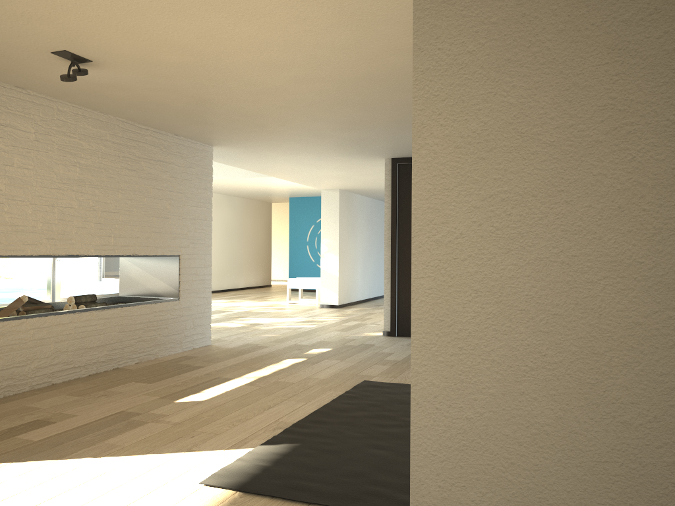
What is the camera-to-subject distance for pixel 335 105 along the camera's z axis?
4.13 m

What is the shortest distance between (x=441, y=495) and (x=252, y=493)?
1.13 meters

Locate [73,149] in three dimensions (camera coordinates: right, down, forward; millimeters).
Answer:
(-1865, -676, 4130)

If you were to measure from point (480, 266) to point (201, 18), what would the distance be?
1936 millimetres

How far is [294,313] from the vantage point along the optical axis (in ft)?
28.4

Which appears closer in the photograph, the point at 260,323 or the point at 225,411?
the point at 225,411

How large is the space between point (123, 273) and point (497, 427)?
4.87m

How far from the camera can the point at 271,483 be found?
2.28 metres

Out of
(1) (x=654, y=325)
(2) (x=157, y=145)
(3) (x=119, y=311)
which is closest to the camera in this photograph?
(1) (x=654, y=325)

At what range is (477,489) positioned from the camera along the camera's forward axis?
1.26m

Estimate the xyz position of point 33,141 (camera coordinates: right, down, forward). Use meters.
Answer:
(-1.99, -0.68, 3.83)

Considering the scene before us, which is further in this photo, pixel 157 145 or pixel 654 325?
pixel 157 145

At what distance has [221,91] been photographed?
378cm

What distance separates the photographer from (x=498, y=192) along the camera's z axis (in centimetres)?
125

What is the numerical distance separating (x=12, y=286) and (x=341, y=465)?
24.9 feet

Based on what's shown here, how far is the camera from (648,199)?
1.15 metres

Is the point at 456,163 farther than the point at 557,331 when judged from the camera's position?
Yes

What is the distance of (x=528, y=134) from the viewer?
1231 mm

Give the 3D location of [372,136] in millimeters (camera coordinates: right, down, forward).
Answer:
(309, -972, 5221)

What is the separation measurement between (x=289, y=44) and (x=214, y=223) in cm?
1024

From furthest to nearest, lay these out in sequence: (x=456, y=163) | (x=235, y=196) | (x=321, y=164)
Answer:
(x=235, y=196)
(x=321, y=164)
(x=456, y=163)

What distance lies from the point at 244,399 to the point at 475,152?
276 centimetres

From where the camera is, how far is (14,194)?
3.69m
